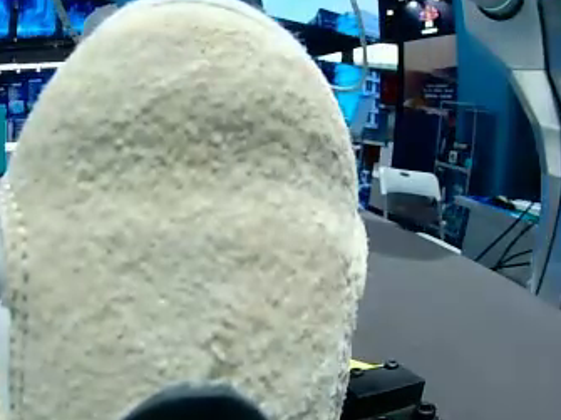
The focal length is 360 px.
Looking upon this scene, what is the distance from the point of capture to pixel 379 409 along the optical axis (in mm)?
76

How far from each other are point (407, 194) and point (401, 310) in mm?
1729

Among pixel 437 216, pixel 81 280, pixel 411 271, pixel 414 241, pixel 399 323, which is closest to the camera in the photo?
pixel 81 280

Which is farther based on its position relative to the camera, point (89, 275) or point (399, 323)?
point (399, 323)

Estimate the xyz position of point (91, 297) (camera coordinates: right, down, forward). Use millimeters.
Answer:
(-27, 13, 44)

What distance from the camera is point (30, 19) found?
384.2cm

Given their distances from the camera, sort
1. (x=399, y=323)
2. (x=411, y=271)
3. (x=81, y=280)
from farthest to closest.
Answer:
(x=411, y=271)
(x=399, y=323)
(x=81, y=280)

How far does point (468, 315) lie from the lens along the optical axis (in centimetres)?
22.9

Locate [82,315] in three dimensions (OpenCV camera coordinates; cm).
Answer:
(-2.8, 1.5, 4.3)

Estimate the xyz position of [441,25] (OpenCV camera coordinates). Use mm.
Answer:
(2209, -2260, 3752)

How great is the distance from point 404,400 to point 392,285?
202mm

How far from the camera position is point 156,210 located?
1.95 inches

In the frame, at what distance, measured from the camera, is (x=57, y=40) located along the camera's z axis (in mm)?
4166

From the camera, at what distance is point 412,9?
4.25 meters

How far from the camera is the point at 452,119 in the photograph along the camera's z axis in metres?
2.21

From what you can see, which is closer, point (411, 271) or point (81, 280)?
point (81, 280)

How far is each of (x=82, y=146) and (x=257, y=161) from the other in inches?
1.08

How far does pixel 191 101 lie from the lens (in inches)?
2.07

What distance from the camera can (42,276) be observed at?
43mm

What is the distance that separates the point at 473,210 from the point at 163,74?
123.0cm

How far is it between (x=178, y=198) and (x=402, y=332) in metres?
0.19

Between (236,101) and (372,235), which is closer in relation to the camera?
(236,101)
